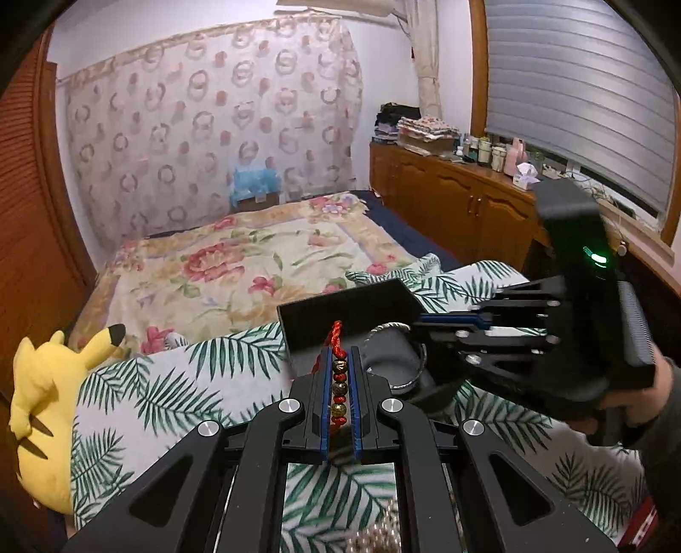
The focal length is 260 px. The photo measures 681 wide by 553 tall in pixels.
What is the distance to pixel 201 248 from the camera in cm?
102.7

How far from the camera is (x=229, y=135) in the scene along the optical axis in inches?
59.22

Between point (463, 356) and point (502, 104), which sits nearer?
point (463, 356)

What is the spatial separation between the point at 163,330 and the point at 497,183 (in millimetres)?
1527

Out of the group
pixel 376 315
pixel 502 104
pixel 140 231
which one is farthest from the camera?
pixel 140 231

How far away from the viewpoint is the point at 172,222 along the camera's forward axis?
1638 millimetres

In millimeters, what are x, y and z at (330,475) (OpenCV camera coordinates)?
(-7, 147, 170)

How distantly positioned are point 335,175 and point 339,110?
54.8cm

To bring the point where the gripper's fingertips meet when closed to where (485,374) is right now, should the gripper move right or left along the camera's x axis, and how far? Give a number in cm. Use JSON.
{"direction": "right", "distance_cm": 8.0}

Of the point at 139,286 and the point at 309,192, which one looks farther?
the point at 309,192

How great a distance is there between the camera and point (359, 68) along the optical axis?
1505mm

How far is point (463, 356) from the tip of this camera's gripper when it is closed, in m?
0.076

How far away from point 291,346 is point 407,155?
1.765 m

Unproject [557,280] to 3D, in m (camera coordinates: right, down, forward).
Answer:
(0.173, -0.007, 0.155)

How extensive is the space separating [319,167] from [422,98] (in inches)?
39.62

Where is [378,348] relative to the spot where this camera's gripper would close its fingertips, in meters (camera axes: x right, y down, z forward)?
(0.040, 0.026, 0.137)

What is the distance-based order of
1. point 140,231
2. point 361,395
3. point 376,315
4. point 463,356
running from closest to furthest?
point 361,395
point 463,356
point 376,315
point 140,231

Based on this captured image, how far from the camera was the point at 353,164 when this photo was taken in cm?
203.9

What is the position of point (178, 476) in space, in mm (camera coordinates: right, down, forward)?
(-41, 47, 44)

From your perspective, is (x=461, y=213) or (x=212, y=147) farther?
(x=212, y=147)

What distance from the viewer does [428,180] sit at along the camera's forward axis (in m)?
1.526

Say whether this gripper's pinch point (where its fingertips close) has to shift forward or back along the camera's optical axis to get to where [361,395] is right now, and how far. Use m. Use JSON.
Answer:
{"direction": "back", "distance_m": 0.047}

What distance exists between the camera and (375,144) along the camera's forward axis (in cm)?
191.3

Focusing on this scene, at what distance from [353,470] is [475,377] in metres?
0.123

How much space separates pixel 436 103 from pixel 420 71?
29.7cm

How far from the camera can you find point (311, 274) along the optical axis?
0.855 m

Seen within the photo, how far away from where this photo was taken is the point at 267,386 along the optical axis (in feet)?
0.768
